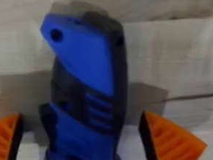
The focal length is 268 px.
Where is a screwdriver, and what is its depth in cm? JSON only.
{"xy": [83, 115], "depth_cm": 15.5}
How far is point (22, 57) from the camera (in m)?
0.172
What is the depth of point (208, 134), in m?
0.221
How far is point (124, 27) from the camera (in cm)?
16.5
